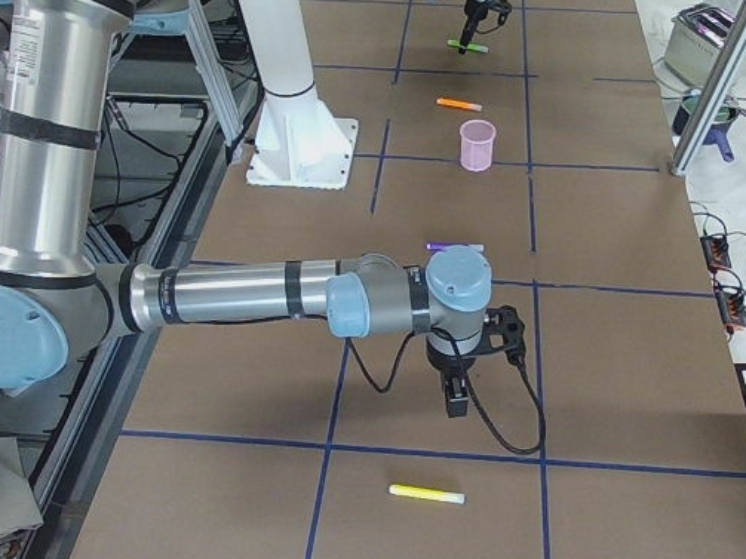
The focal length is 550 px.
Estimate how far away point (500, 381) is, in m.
1.098
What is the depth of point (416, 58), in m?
1.758
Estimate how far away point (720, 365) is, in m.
1.123
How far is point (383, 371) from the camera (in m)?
1.113
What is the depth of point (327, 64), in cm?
173.0
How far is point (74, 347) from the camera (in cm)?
61.6
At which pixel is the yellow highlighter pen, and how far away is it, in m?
(404, 491), 0.970 m
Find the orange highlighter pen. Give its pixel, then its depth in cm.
(442, 101), 161.2 cm
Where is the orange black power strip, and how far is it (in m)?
(731, 301), 1.294 m
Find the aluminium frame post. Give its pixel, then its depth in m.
(739, 42), 1.130 m
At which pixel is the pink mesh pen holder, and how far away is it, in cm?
(476, 147), 141.7 cm
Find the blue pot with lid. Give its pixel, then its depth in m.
(727, 113), 1.634 m
